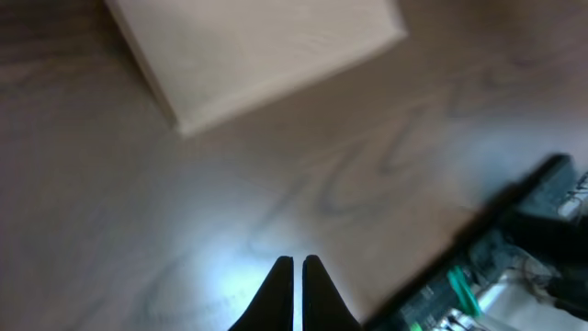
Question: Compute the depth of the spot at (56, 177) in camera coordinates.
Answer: 24.1 cm.

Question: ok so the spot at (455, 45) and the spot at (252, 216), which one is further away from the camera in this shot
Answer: The spot at (455, 45).

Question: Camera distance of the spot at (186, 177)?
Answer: 28.2 cm.

